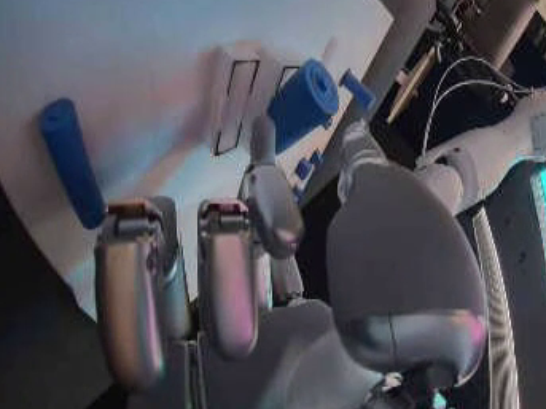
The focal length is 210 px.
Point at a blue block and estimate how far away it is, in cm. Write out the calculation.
Location: (308, 102)
Opposite edges: (280, 89), (317, 126)
Apparent span = √((317 − 280)² + (126 − 89)²) = 52 px
Real span ≈ 3.0 cm
Depth = focal length × real span ÷ apparent span = 210 × 3.0 ÷ 52 = 12.1 cm
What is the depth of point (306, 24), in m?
0.140
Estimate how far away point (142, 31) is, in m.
0.063
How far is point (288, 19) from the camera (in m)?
0.124
